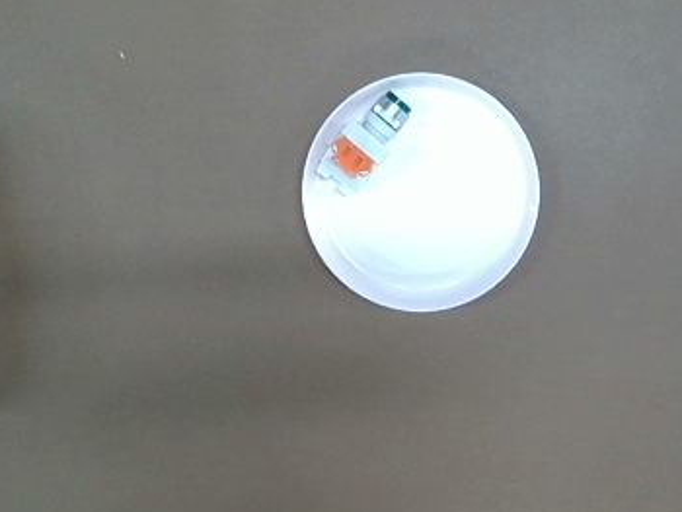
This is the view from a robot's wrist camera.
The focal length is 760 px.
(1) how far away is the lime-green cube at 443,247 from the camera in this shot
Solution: This image doesn't seem to have a lime-green cube in it.
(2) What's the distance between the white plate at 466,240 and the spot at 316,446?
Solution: 21.5 cm
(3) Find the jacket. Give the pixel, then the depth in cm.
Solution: I can't find the jacket in this picture.
